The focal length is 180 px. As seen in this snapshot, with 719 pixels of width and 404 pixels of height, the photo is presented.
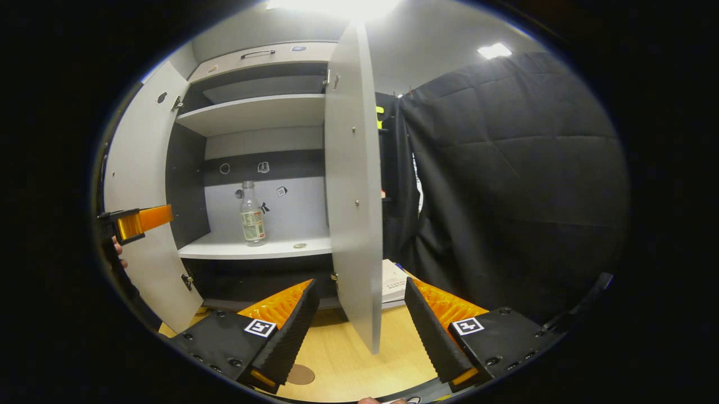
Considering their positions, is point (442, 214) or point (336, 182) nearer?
point (336, 182)

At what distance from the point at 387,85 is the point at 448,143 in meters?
0.839

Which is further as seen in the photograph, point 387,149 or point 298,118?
point 387,149

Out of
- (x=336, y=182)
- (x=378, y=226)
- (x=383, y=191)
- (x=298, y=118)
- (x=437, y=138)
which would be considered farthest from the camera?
(x=383, y=191)

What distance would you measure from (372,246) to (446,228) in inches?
32.78

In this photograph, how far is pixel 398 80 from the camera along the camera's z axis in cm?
115.2

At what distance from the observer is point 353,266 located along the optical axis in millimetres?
266

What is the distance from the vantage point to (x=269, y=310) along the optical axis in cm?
8.5

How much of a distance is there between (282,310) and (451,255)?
97.3 cm

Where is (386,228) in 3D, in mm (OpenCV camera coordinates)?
(156, 152, 1056)

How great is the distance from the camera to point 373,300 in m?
0.204

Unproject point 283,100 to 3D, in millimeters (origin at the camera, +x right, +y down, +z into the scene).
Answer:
(-197, -306, 352)

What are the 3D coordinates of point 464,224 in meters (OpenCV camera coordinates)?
(0.512, 0.103, 0.775)

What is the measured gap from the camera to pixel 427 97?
857mm

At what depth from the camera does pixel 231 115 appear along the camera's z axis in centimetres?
35.5

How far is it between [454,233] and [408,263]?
0.436m

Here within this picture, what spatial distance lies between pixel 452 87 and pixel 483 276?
111.2cm

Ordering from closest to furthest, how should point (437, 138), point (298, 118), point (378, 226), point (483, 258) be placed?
point (378, 226)
point (298, 118)
point (483, 258)
point (437, 138)

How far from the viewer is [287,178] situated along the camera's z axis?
55.8cm

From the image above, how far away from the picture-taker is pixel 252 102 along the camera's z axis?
1.067 ft

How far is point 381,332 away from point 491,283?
57.4 cm

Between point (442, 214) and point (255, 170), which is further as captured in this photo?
point (442, 214)

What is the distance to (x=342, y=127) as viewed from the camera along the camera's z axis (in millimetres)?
247
